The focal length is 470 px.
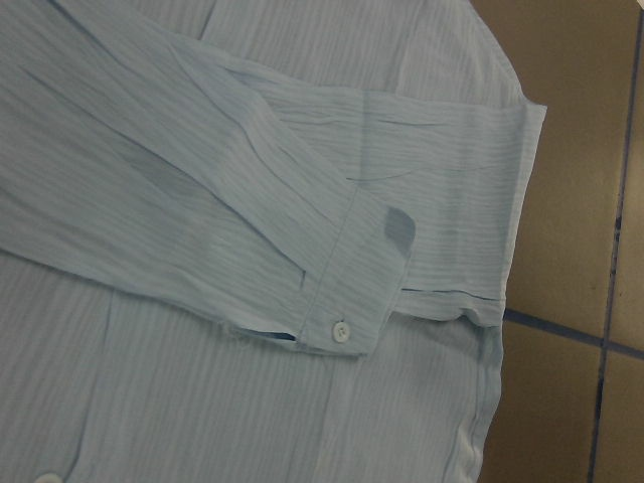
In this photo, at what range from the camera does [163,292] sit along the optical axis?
0.233m

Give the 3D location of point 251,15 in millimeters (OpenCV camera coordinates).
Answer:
(-41, -130, 266)

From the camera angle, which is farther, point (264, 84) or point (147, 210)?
point (264, 84)

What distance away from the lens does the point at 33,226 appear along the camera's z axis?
201 mm

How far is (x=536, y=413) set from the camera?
1.329 ft

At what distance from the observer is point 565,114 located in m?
0.445

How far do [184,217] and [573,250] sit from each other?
371 mm

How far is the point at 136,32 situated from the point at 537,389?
0.403 m

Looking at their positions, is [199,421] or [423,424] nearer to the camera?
[199,421]

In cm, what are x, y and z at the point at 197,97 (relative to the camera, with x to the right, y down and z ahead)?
(-6.5, -7.7, 24.4)

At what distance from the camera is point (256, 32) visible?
0.267 meters

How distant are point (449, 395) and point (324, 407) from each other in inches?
4.31

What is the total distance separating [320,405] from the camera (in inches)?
11.19

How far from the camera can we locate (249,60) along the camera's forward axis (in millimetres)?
262

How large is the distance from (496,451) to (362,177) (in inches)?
9.78

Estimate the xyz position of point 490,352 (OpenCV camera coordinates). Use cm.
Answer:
(13.0, 8.4, 36.3)

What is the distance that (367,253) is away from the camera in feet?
1.000

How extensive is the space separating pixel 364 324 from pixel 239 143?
13.7 cm

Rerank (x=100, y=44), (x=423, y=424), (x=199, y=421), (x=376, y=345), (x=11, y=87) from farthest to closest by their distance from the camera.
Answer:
(x=423, y=424) → (x=376, y=345) → (x=199, y=421) → (x=100, y=44) → (x=11, y=87)

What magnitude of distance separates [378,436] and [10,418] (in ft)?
0.686

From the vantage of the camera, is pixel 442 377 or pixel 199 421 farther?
pixel 442 377

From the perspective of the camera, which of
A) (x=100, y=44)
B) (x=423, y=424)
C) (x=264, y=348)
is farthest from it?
(x=423, y=424)

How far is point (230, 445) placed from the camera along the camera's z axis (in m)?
0.253
